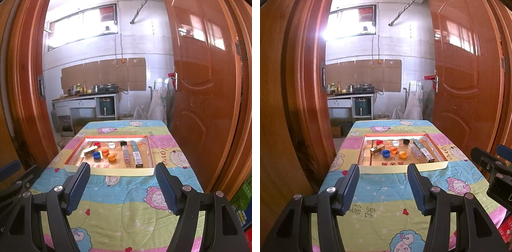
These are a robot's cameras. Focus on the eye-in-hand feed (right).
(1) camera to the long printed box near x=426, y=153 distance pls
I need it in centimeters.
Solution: 42.8 cm.
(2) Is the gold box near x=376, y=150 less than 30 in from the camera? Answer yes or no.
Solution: Yes.
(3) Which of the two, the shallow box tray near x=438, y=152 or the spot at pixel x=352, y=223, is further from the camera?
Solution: The shallow box tray near x=438, y=152.
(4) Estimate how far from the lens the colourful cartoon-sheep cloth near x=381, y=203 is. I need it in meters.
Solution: 0.244 m.
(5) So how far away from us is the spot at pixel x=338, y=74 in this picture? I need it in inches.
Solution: 83.2 in.
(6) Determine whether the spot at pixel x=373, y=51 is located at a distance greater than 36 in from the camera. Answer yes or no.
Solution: Yes.
